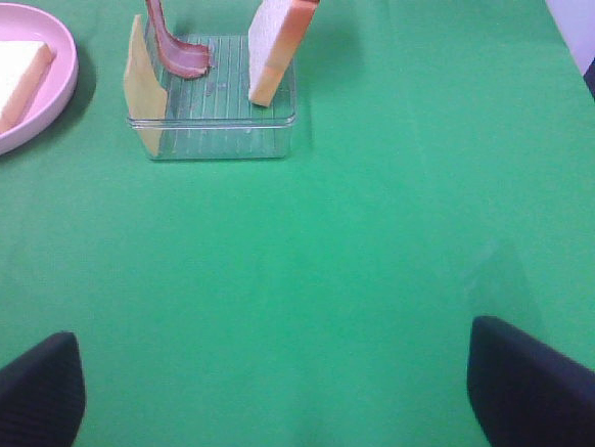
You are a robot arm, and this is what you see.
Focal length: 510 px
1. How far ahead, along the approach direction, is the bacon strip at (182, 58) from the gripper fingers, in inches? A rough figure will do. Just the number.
17
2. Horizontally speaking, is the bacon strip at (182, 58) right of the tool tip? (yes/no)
no
